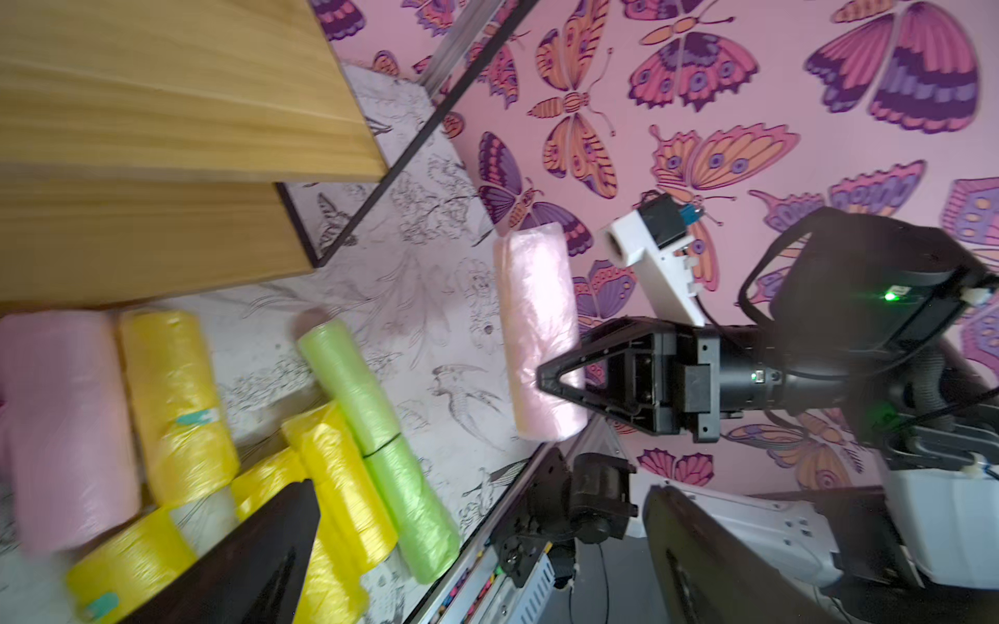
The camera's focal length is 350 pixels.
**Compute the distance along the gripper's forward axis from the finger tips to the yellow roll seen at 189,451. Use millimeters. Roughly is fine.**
119 millimetres

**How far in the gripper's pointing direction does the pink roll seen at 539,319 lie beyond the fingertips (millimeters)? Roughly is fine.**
136 millimetres

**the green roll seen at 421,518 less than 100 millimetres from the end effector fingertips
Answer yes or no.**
no

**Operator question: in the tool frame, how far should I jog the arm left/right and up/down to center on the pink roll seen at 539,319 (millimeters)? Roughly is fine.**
right: 36 millimetres, down: 22 millimetres

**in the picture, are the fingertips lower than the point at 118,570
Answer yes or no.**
no

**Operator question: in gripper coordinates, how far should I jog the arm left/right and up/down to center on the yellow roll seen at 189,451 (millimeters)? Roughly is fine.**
left: 212 millimetres, down: 114 millimetres

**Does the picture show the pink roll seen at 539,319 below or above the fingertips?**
above

